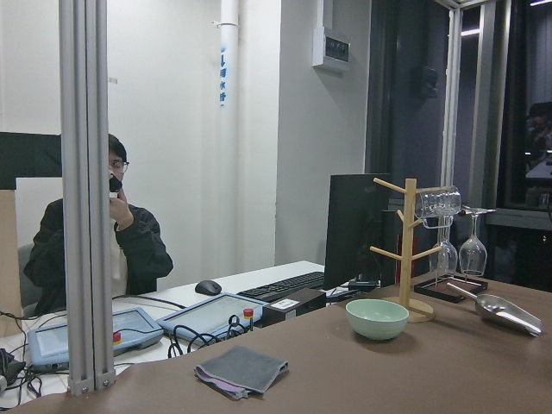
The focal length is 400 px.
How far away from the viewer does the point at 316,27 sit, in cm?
263.3 cm
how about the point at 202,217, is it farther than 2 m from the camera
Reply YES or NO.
YES
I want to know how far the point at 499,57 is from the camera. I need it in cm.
249.7 cm
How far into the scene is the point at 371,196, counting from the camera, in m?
1.285 m
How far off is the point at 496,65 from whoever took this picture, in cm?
251.5 cm
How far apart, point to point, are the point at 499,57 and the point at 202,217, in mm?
2227 mm
